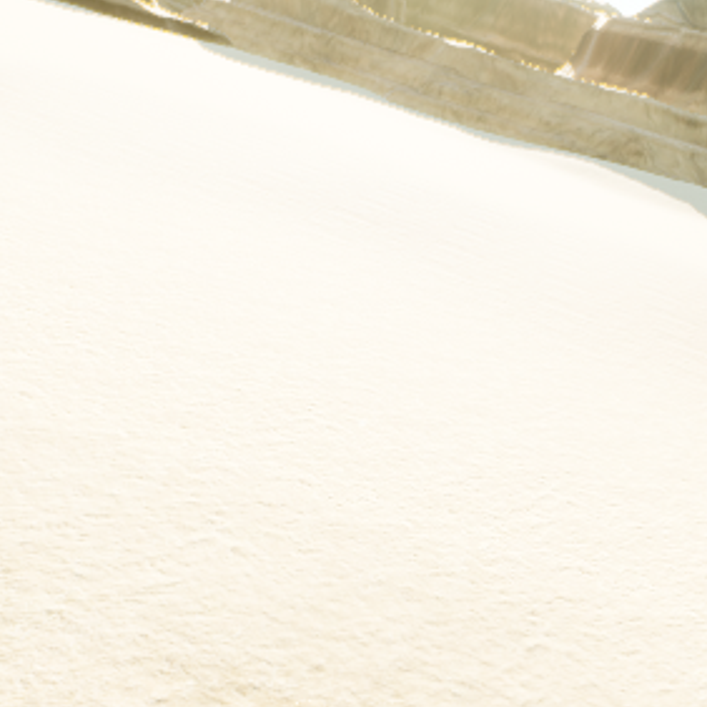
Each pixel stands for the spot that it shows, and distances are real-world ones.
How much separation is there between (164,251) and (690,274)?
26765 millimetres

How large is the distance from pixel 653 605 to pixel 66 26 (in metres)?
73.8

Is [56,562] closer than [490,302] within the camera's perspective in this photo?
Yes

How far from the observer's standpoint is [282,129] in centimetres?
4637

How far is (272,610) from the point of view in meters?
7.61

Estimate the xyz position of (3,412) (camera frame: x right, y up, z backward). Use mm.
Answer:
(-4145, -786, -10204)

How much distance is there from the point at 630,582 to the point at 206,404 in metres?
6.30

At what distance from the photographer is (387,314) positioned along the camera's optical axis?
18172 mm

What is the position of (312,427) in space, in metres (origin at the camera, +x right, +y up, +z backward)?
(-0.57, -1.12, -11.76)

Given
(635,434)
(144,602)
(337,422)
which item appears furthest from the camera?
(635,434)

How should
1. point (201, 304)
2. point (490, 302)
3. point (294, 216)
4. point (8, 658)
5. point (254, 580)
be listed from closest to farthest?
point (8, 658)
point (254, 580)
point (201, 304)
point (490, 302)
point (294, 216)

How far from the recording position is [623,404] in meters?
16.2

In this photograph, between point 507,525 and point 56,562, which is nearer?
point 56,562

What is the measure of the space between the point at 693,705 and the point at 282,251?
51.7ft

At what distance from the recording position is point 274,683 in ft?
21.9

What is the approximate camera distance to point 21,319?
13.1 metres

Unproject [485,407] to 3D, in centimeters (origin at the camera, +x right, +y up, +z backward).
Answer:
(237, -99, -1418)

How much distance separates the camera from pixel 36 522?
26.9ft

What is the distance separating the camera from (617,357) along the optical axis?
1967 cm

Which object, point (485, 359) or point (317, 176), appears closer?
point (485, 359)

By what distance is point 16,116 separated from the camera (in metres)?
29.0

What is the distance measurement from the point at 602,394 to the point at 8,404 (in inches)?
442

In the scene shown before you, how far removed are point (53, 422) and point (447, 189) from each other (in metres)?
33.6
